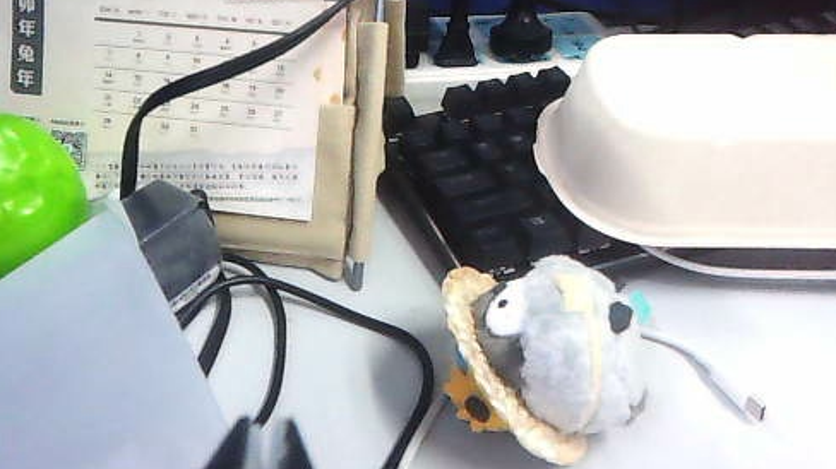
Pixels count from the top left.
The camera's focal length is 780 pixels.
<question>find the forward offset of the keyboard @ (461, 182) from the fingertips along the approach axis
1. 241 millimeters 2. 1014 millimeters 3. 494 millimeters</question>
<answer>1</answer>
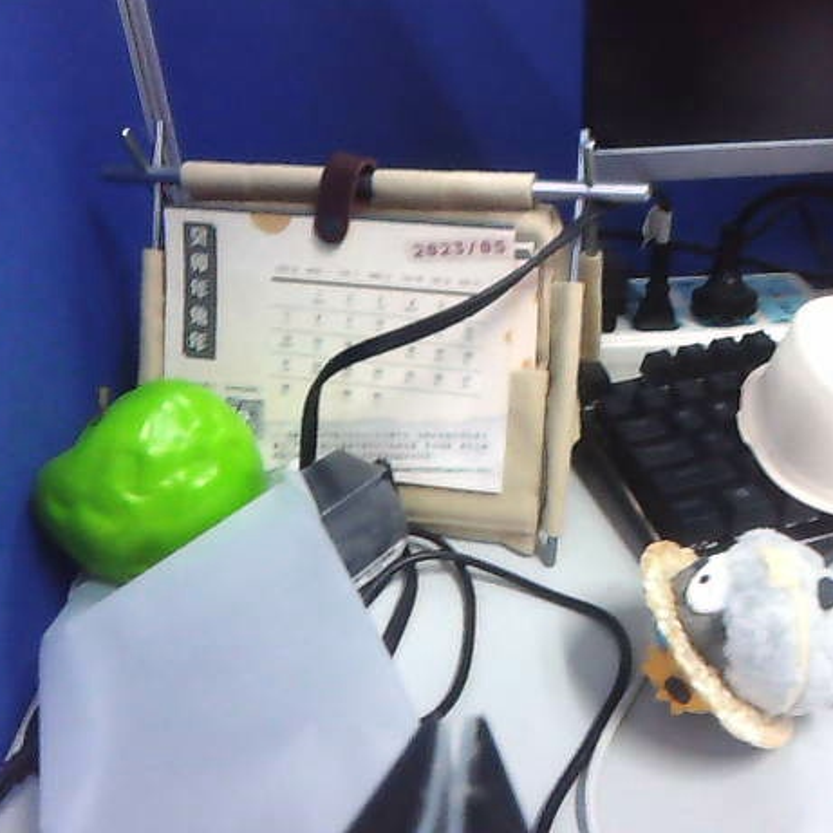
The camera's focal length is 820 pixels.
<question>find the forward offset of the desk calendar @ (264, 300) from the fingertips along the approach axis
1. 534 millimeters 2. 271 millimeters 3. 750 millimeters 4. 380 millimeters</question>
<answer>2</answer>
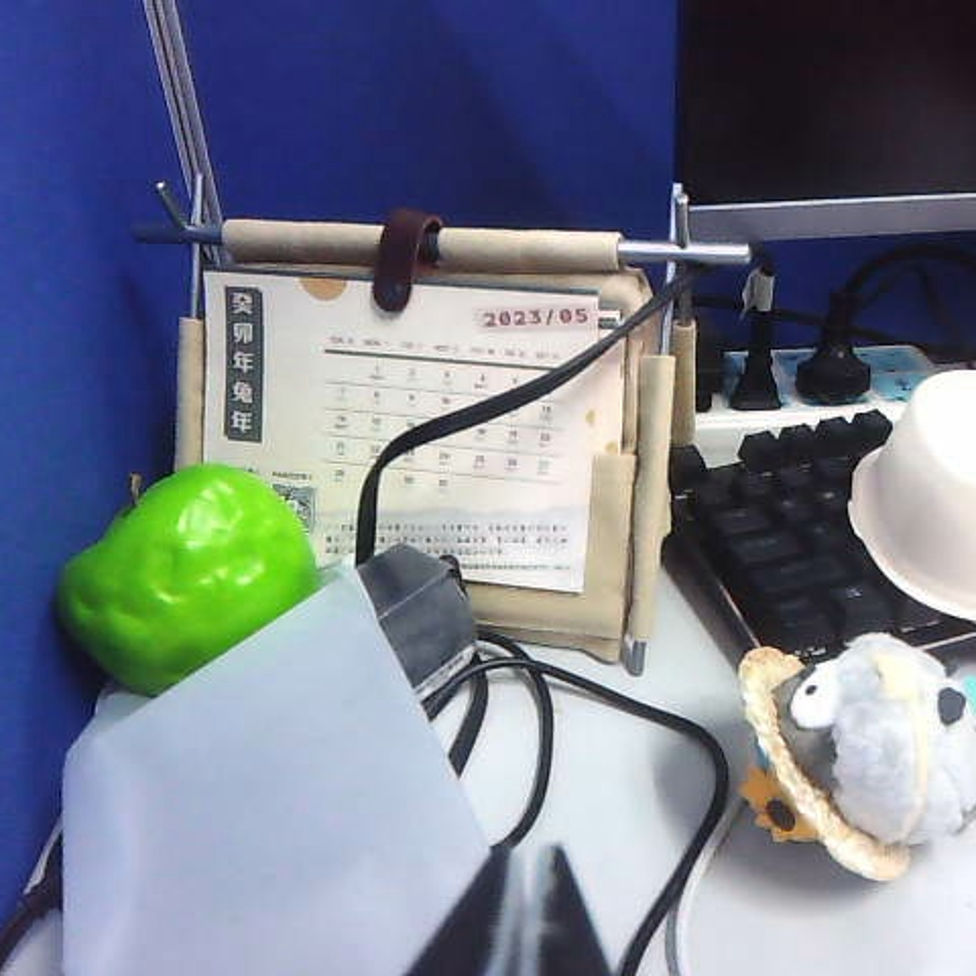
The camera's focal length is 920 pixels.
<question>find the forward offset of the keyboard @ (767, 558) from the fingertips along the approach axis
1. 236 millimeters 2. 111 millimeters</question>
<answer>1</answer>
